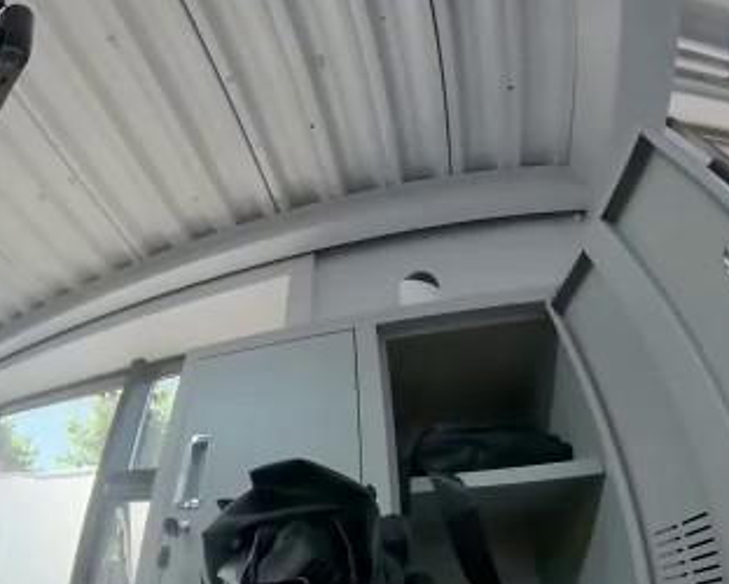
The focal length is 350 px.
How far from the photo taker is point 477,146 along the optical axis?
1.435m

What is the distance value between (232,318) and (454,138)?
113.8 centimetres

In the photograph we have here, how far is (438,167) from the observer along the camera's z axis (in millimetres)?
1479

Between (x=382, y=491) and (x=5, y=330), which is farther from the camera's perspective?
(x=5, y=330)

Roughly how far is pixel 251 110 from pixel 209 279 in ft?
2.205

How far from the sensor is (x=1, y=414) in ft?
5.417

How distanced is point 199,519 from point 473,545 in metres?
0.311

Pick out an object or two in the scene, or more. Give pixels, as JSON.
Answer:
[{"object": "umbrella", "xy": [300, 533]}]

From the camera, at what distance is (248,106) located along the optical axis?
1.240 m

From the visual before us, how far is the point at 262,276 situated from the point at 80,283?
43.21 inches

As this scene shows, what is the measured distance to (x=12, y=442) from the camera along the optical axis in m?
1.436

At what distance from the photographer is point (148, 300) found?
1454mm

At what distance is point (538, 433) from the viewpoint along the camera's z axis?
438 millimetres

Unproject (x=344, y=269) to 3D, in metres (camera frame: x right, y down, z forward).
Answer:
(-0.072, -0.083, 1.348)

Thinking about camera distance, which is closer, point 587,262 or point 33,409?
point 587,262

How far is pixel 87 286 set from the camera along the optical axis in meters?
1.537

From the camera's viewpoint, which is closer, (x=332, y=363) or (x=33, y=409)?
(x=332, y=363)

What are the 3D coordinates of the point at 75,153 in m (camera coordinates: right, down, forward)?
(-1.102, -0.651, 1.192)
